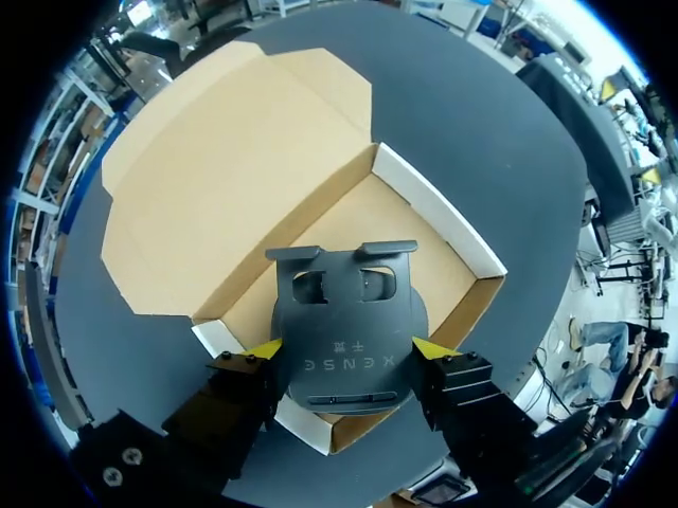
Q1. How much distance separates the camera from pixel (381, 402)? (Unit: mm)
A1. 97mm

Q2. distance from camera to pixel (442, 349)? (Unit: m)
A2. 0.088m

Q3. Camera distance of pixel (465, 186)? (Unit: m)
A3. 0.194m

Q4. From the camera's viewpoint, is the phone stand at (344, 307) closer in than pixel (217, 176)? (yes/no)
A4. yes

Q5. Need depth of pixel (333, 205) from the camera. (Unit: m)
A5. 0.184m

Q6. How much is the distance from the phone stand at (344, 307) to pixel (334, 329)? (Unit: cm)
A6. 1.1cm

